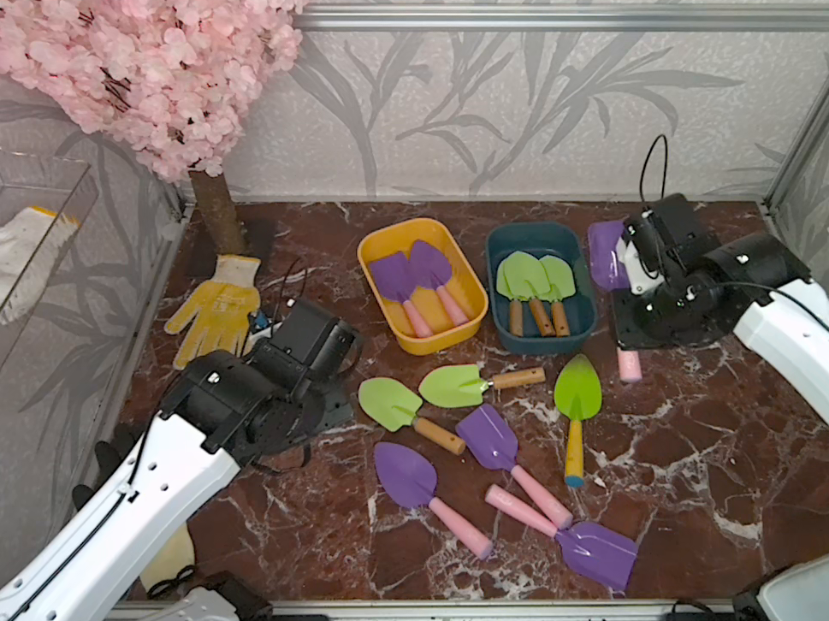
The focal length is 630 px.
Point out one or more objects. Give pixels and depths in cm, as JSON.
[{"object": "green shovel", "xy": [512, 274], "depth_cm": 110.8}, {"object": "green square shovel wooden handle", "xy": [509, 280], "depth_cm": 109.5}, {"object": "white cotton glove", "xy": [2, 272], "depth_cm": 71.1}, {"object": "black and yellow glove", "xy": [177, 555], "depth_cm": 81.2}, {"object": "yellow storage box", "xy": [420, 286], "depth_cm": 109.2}, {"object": "green trowel yellow handle", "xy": [578, 389], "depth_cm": 96.8}]
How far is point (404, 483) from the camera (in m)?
0.877
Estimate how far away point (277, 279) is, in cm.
112.3
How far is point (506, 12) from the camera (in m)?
0.969
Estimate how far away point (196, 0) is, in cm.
73.3
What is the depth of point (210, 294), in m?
1.082
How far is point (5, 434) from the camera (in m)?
0.816
